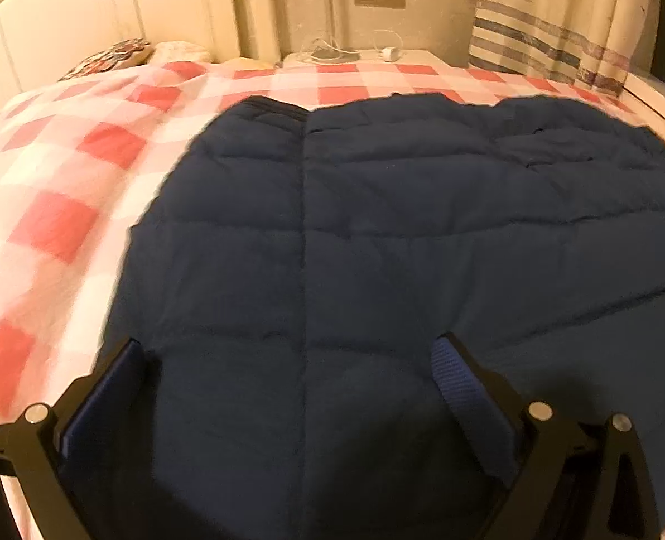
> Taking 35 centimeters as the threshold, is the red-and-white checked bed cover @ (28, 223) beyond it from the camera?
No.
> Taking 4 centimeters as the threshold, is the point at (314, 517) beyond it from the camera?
Yes.
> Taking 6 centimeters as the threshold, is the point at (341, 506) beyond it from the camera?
Yes.
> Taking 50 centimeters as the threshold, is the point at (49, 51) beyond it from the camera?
Yes.
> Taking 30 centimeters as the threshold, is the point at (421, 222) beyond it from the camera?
No.
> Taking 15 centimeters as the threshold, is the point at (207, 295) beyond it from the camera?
No.
